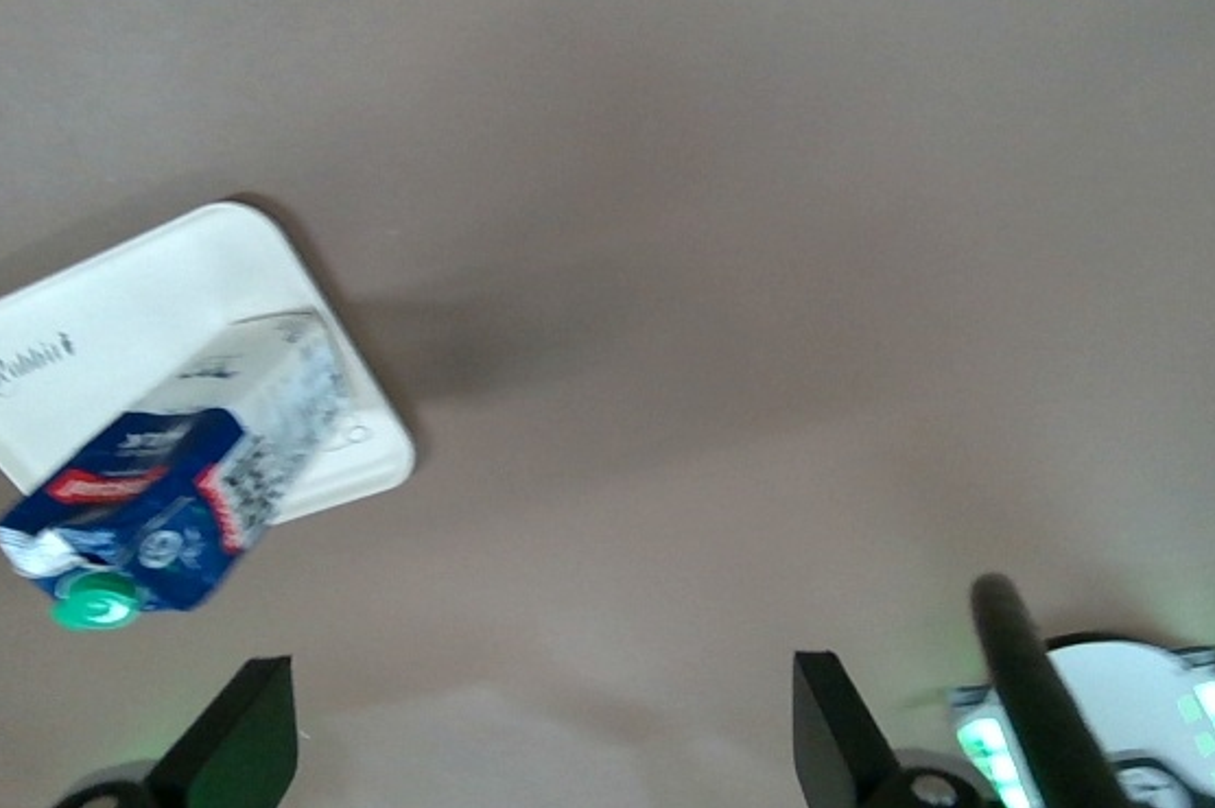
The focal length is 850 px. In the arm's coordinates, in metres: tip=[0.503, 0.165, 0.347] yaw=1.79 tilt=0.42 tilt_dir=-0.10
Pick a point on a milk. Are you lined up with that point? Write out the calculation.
Milk: pixel (167, 488)
Going straight down, the gripper lands at: (658, 162)
Offset right in the picture ~ -0.211 m
Offset up in the picture ~ -0.107 m
Picture right, in the arm's axes = (cos(yaw), sin(yaw)) = (cos(1.79), sin(1.79)) = (-0.217, 0.976)
Picture up, in the arm's axes = (-sin(yaw), cos(yaw)) = (-0.976, -0.217)
Move = offset right * picture right + offset up * picture up = -0.211 * (-0.217, 0.976) + (-0.107) * (-0.976, -0.217) = (0.150, -0.183) m
Target = tip + move = (0.503, 0.165) + (0.150, -0.183) = (0.653, -0.018) m
Length of the move = sqrt(0.150**2 + (-0.183)**2) = 0.237 m
Lined up (within 0.02 m)? 0.237 >= 0.02, so no
